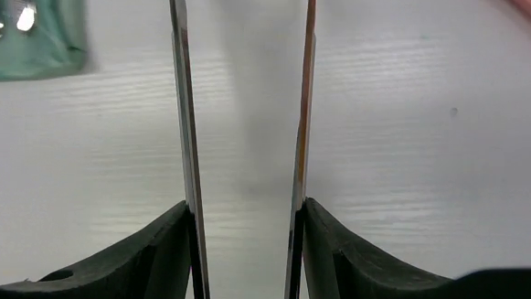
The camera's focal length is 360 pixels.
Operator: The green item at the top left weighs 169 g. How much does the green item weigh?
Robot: 169 g
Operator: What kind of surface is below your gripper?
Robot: A pale, smooth, slightly shiny surface
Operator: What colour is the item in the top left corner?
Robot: It is green.
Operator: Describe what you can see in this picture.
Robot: Your two gripper fingers point out over a pale, slightly shiny surface, with part of a green item at the top left and a bit of something reddish at the top right.
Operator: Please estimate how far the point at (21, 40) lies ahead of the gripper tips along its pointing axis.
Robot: about 11.2 centimetres
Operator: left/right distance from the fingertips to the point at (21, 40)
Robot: 13.7 centimetres left
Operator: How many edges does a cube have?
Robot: A cube has 12 edges.
